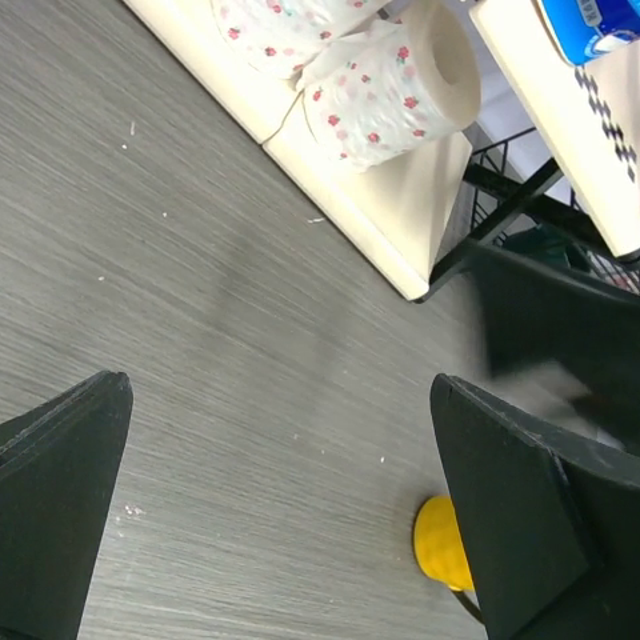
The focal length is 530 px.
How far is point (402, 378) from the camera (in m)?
0.55
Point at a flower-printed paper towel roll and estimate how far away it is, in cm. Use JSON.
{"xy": [402, 90], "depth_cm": 40.6}
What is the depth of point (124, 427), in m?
0.14
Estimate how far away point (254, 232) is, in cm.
44.5
